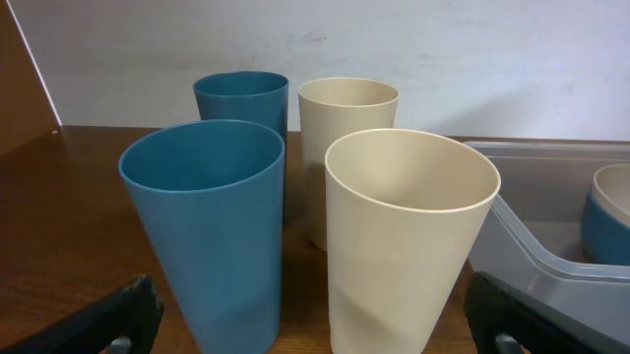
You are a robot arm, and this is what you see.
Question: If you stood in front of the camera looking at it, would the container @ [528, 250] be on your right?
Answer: no

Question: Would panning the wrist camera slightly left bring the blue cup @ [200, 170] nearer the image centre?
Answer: yes

